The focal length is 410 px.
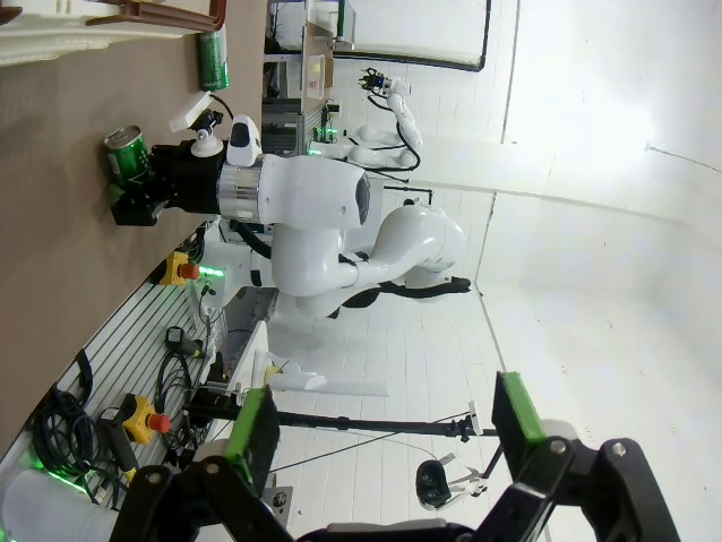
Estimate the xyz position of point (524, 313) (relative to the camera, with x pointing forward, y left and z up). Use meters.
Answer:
(4.498, -1.900, -0.495)

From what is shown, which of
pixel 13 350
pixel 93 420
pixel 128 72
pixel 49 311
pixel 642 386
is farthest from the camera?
pixel 642 386

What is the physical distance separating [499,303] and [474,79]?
101.07 inches

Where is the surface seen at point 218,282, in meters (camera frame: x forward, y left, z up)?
(1.061, 0.382, -0.030)

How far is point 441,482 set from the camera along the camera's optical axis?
119.1 cm

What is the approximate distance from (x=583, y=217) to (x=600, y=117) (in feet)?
4.164

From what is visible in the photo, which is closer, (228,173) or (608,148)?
(228,173)

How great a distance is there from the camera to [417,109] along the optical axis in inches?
163.93

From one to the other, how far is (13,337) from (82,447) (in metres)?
0.339

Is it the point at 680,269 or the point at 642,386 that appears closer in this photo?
the point at 642,386

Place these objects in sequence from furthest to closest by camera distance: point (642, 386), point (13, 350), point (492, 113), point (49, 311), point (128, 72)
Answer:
point (492, 113), point (642, 386), point (128, 72), point (49, 311), point (13, 350)

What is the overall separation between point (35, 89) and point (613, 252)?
18.868 feet

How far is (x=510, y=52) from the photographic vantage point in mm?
3776

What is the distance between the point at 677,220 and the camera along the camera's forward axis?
14.428ft

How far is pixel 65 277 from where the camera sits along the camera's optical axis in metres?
0.389

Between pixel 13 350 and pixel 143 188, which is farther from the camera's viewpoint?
pixel 143 188

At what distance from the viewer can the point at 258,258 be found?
105.9 cm

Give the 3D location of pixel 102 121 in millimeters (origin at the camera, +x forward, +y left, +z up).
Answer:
(420, 325, 189)

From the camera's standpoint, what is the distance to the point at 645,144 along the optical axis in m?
4.027

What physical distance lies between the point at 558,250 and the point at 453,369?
2.266 meters

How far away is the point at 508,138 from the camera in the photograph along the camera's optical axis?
4.218m

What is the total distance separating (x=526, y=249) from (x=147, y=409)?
479.5cm

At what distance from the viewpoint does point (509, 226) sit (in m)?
4.688
